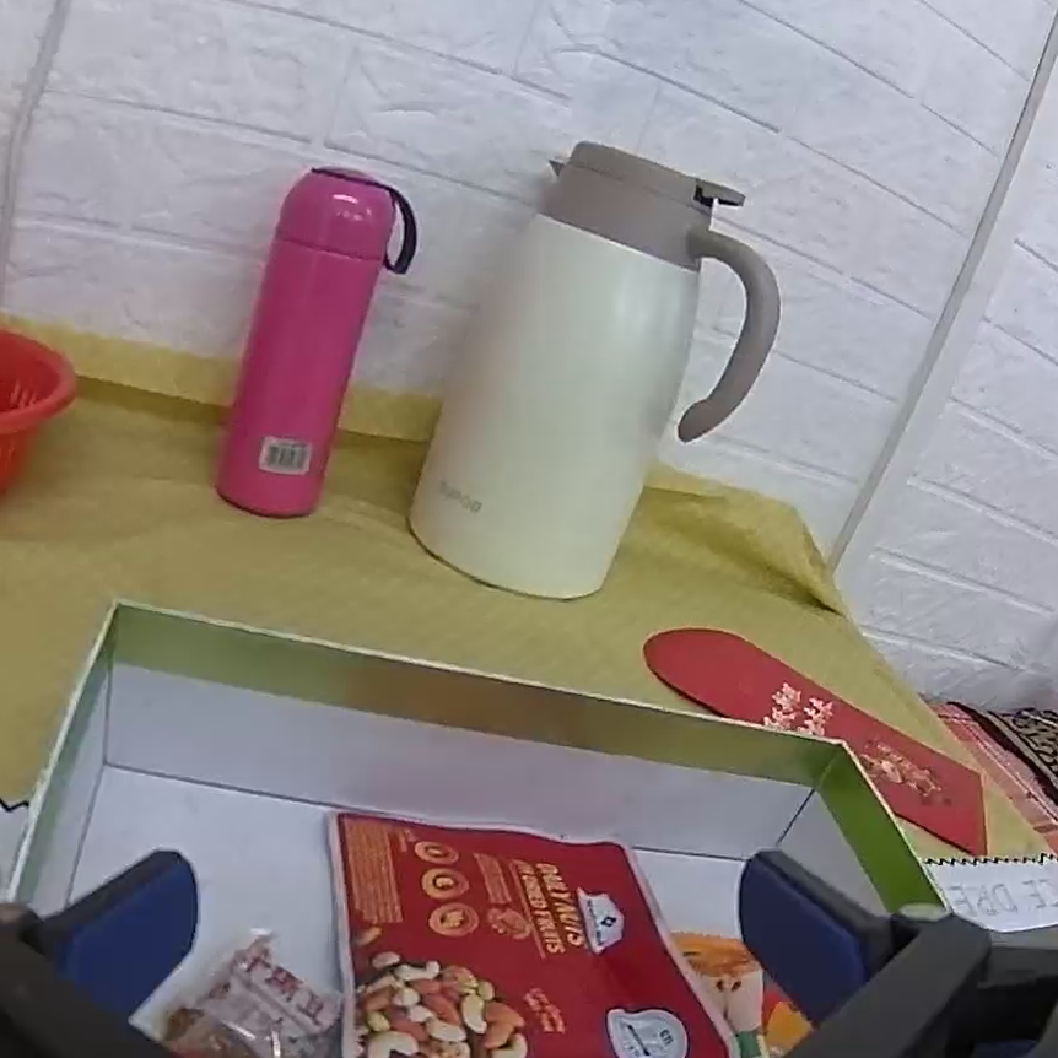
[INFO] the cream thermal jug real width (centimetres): 15
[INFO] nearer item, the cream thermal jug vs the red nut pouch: red nut pouch
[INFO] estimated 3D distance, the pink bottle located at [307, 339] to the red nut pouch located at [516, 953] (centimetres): 35
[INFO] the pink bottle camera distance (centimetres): 48
